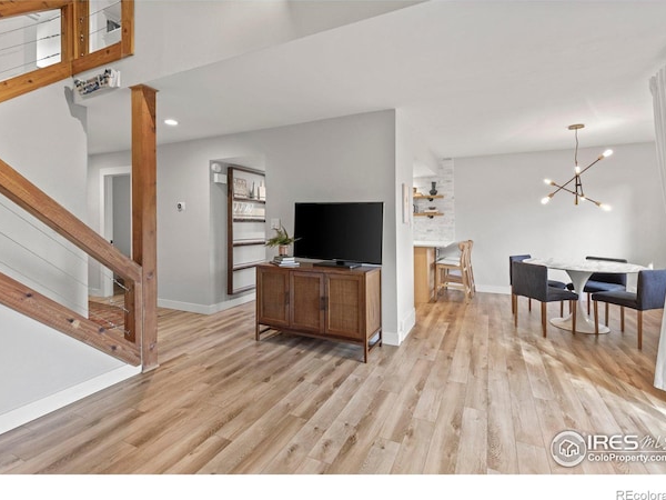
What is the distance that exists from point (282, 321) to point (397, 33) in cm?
272

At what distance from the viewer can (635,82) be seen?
2.96 m

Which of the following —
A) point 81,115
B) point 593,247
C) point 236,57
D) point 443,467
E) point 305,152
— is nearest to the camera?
point 443,467

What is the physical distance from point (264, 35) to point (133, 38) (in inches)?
55.7

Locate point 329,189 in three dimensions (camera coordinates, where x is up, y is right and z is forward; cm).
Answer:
(69, -4, 386)

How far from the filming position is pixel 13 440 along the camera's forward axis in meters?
2.02

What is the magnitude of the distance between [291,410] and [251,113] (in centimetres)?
299

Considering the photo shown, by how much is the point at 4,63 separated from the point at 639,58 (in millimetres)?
5087

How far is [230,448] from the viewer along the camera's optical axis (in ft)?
6.33

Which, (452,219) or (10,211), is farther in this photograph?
(452,219)

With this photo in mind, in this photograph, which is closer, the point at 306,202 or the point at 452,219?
the point at 306,202

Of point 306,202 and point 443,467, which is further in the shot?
point 306,202

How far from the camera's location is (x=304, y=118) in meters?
3.83

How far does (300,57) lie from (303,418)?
99.3 inches

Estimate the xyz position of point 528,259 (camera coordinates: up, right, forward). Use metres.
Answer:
(-0.13, 2.72, 4.71)

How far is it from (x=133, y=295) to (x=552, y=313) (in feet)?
16.7

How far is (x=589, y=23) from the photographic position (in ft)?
6.83

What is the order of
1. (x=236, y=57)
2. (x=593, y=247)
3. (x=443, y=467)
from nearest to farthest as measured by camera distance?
(x=443, y=467)
(x=236, y=57)
(x=593, y=247)

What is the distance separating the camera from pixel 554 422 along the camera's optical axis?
217cm

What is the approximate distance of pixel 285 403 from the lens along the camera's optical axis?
2.42 metres

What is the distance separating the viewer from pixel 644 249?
17.6ft

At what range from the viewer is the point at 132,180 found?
2.94 metres

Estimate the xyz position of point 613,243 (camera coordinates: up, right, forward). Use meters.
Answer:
(0.10, 4.54, 5.50)
